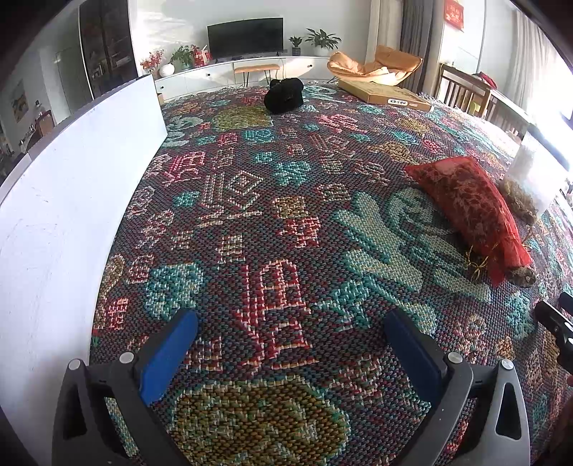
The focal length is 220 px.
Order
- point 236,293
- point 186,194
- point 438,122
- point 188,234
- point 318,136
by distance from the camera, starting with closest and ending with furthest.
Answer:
point 236,293 < point 188,234 < point 186,194 < point 318,136 < point 438,122

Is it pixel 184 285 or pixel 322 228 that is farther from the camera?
pixel 322 228

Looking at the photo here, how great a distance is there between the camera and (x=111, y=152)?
0.135 metres

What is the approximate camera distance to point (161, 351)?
69mm

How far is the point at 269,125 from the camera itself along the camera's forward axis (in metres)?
0.256

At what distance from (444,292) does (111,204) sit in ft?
0.881

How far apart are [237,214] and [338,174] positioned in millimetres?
99

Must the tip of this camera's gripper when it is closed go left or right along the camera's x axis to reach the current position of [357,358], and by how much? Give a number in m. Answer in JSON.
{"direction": "right", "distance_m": 0.035}

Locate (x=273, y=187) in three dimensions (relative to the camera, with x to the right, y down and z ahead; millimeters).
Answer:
(-13, -49, 178)

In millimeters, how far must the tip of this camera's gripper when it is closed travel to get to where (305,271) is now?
22

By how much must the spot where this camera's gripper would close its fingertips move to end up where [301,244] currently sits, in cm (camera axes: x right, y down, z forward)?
(0.8, -3.6, 1.4)

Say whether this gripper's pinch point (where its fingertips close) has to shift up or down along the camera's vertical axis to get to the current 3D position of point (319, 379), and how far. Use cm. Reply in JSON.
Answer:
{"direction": "down", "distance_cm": 3.2}

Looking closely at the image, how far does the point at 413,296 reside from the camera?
0.121 metres

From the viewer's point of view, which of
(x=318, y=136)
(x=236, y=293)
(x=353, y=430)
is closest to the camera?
(x=353, y=430)

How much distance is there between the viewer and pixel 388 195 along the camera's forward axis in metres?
0.177

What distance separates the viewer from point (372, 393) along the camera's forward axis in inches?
3.52

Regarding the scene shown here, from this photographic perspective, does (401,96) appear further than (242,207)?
Yes

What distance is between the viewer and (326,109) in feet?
0.993

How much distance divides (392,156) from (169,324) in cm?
25.5

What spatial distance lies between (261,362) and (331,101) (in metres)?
0.404

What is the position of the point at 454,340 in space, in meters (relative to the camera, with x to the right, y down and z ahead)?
(0.103, 0.059, 0.101)

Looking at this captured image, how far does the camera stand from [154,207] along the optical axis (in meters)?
0.169

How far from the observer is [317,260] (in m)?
0.137

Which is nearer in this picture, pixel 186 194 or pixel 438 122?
pixel 186 194

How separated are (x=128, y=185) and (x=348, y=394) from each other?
0.244 meters

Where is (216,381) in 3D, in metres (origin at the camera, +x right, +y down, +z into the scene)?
(-0.038, 0.069, 0.094)

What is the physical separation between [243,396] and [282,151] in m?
0.212
